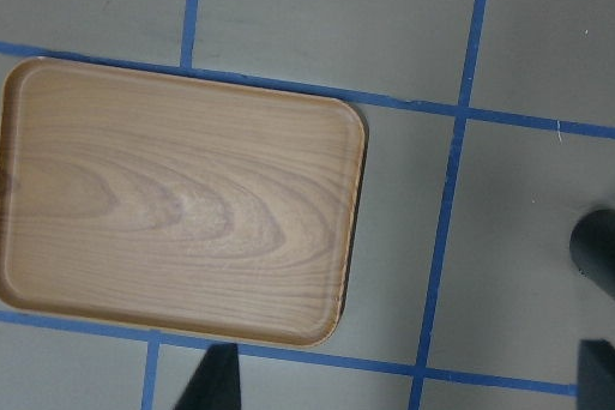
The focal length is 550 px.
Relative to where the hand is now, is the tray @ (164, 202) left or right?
Left

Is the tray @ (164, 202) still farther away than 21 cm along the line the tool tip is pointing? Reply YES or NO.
YES

